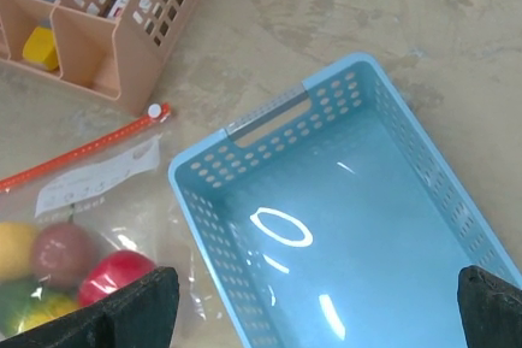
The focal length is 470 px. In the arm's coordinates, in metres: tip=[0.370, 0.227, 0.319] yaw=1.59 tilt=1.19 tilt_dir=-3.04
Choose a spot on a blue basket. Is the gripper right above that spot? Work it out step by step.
Blue basket: pixel (338, 229)
Where the gripper would land: (382, 335)
Gap right in the image: about -0.039 m
Gap up in the image: about 0.102 m
Image right, in the arm's axes = (cos(yaw), sin(yaw)) = (cos(1.59), sin(1.59)) = (-0.019, 1.000)
Image up, in the arm's axes = (-sin(yaw), cos(yaw)) = (-1.000, -0.019)
Move = gap right * image right + gap up * image up = -0.039 * (-0.019, 1.000) + 0.102 * (-1.000, -0.019) = (-0.101, -0.041) m
New position = tip + move = (0.370, 0.227) + (-0.101, -0.041) = (0.269, 0.186) m
Distance to move = sqrt((-0.101)^2 + (-0.041)^2) = 0.109 m
Lined up (within 0.02 m)? 0.109 >= 0.02, so no
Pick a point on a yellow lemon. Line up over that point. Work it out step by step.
Yellow lemon: pixel (6, 243)
Where the gripper would land: (382, 335)
Gap right in the image: about -0.364 m
Gap up in the image: about 0.088 m
Image right, in the arm's axes = (cos(yaw), sin(yaw)) = (cos(1.59), sin(1.59)) = (-0.019, 1.000)
Image up, in the arm's axes = (-sin(yaw), cos(yaw)) = (-1.000, -0.019)
Move = gap right * image right + gap up * image up = -0.364 * (-0.019, 1.000) + 0.088 * (-1.000, -0.019) = (-0.081, -0.366) m
New position = tip + move = (0.370, 0.227) + (-0.081, -0.366) = (0.289, -0.139) m
Distance to move = sqrt((-0.081)^2 + (-0.366)^2) = 0.375 m
Lined up already (within 0.02 m)? 0.375 >= 0.02, so no
